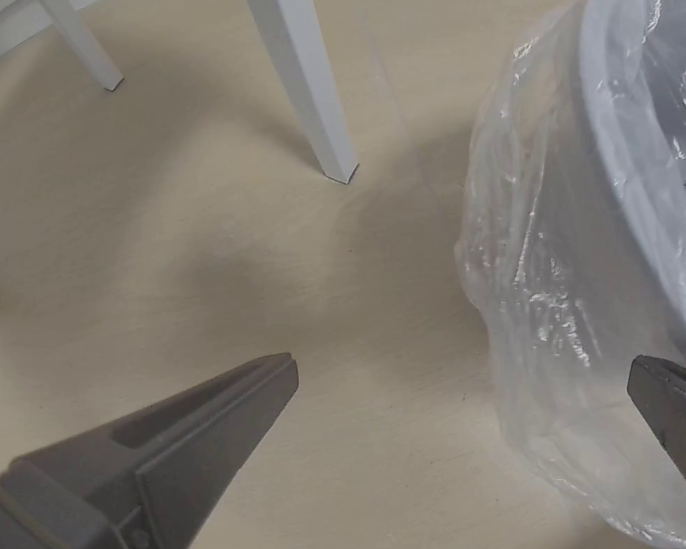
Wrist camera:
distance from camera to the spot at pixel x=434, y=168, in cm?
33.0 cm
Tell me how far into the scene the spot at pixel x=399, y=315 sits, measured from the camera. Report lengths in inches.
12.2 in
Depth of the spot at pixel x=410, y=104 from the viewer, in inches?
13.8 in
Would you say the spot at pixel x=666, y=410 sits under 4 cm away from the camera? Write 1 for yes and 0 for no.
0
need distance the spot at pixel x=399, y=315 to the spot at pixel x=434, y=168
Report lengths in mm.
143 mm
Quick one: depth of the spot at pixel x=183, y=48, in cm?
43.3 cm
